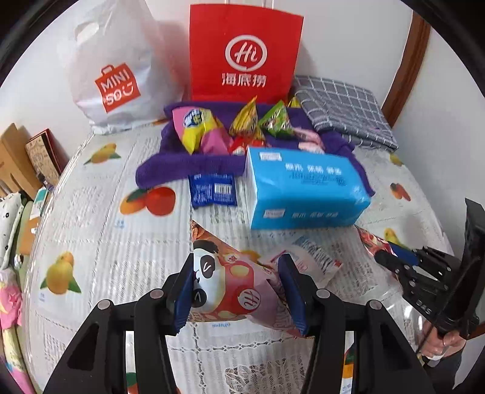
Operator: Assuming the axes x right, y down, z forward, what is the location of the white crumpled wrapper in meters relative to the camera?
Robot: (0.076, 0.053, 0.178)
